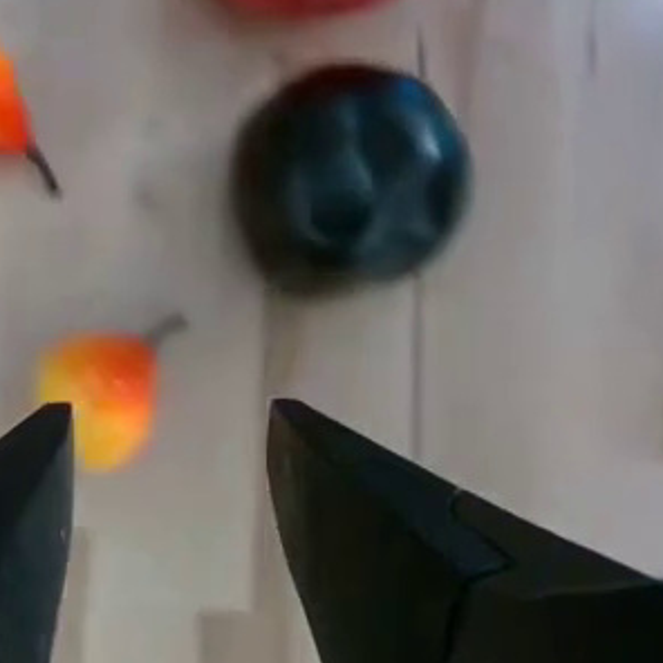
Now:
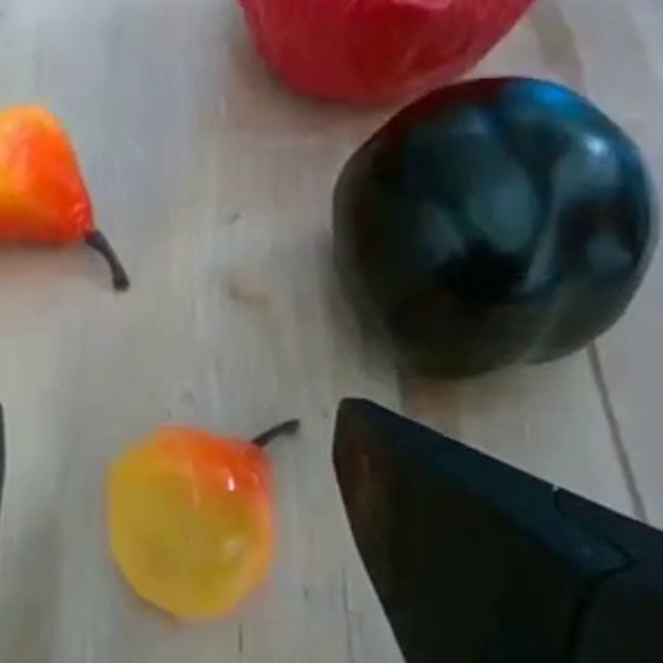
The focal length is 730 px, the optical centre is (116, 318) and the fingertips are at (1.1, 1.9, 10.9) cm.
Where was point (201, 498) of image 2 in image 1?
[105, 388]
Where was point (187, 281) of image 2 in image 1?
[106, 186]
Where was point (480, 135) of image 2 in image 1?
[347, 124]
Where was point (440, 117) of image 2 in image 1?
[323, 99]
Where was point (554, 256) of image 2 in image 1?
[383, 228]
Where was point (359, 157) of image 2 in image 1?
[262, 107]
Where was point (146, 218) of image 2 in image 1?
[79, 122]
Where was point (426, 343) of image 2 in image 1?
[285, 276]
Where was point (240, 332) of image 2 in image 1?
[146, 234]
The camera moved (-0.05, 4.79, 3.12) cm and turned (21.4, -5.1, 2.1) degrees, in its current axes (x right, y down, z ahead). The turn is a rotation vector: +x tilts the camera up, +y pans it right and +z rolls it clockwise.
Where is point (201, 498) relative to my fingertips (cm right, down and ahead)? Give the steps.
In image 1: (105, 388)
Lens distortion: small
Corrected for the turn = (105, 388) rotated by (-21.4, 5.1, -2.1) degrees = (182, 688)
Parallax in y = 688 - 498 = 190 px
Pixels from centre = 688 - 318 = 370 px
Depth = (focal length · move down - pixels from centre · move ahead) / parallax = (730 · 4.79 - 370 · 3.12) / 190 = (3496.7 - 1154.4) / 190 = 2342.3 / 190 = 12.3 cm
Right of the camera = (x - centre x) · depth / focal length = (201 - 116) · 12.3 / 730 = 1.4 cm
Down from the camera = (y - centre y) · depth / focal length = (498 - 318) · 12.3 / 730 = 3.0 cm
From the fingertips = (right, down, depth) - fingertips = (1.4, 3.0, 12.3) - (1.1, 1.9, 10.9) = (0.3, 1.1, 1.4) cm
Between the fingers? maybe
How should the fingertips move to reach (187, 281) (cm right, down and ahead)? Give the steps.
In image 1: (106, 186)
Lens distortion: small
Corrected for the turn = (106, 186) rotated by (-21.4, 5.1, -2.1) degrees = (172, 461)
Parallax in y = 461 - 281 = 180 px
Pixels from centre = 461 - 318 = 143 px
Depth = (focal length · move down - pixels from centre · move ahead) / parallax = (730 · 4.79 - 143 · 3.12) / 180 = (3496.7 - 446.16) / 180 = 3050.54 / 180 = 16.9 cm
Right of the camera = (x - centre x) · depth / focal length = (187 - 116) · 16.9 / 730 = 1.6 cm
Down from the camera = (y - centre y) · depth / focal length = (281 - 318) · 16.9 / 730 = -0.9 cm
From the fingertips = (right, down, depth) - fingertips = (1.6, -0.9, 16.9) - (1.1, 1.9, 10.9) = (0.5, -2.8, 6.0) cm
Between the fingers? no
